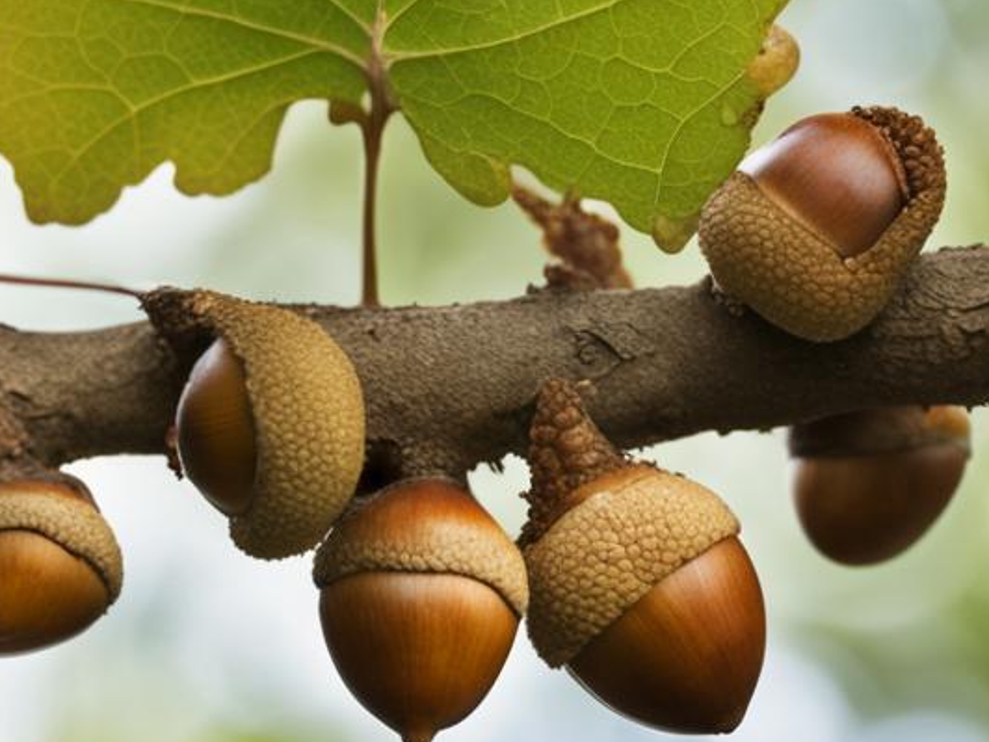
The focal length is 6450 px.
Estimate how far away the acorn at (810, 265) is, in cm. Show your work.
Opposite edges: (698, 220), (939, 220)
Actual size ~ 2.5 cm
Size in pixels = 939 - 698 = 241 px
Distance from the camera = focal length * actual size / size in pixels = 6450 * 2.5 / 241 = 66.9 cm
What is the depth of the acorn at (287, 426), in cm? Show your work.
Opposite edges: (250, 301), (289, 559)
Actual size ~ 2.7 cm
Size in pixels = sqrt((289 - 250)**2 + (559 - 301)**2) = 261 px
Distance from the camera = focal length * actual size / size in pixels = 6450 * 2.7 / 261 = 66.7 cm
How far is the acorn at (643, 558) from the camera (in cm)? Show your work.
Opposite edges: (548, 384), (731, 733)
Actual size ~ 4.0 cm
Size in pixels = sqrt((731 - 548)**2 + (733 - 384)**2) = 394 px
Distance from the camera = focal length * actual size / size in pixels = 6450 * 4.0 / 394 = 65.5 cm
